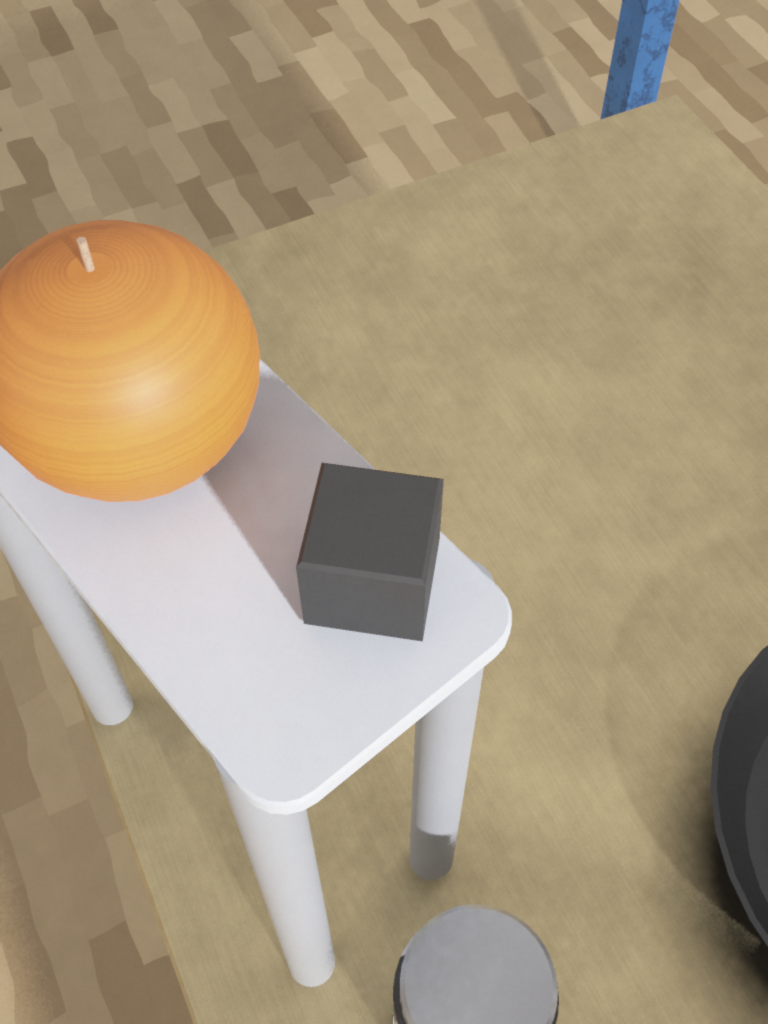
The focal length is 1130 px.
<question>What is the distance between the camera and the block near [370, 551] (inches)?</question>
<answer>about 12.0 inches</answer>
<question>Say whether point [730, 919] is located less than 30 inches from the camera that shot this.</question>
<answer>yes</answer>
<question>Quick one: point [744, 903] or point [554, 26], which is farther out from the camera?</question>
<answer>point [554, 26]</answer>
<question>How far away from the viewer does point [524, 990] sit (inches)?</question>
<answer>about 17.4 inches</answer>
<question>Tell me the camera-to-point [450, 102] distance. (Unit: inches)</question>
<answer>about 83.8 inches</answer>
